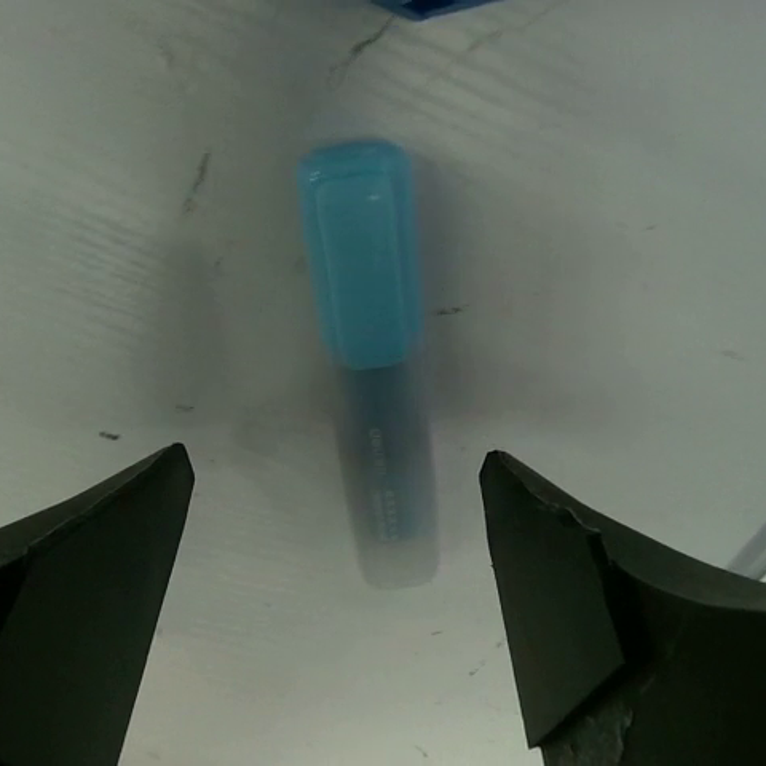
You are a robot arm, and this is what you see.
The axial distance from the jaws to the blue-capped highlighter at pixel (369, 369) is 1.2 centimeters.
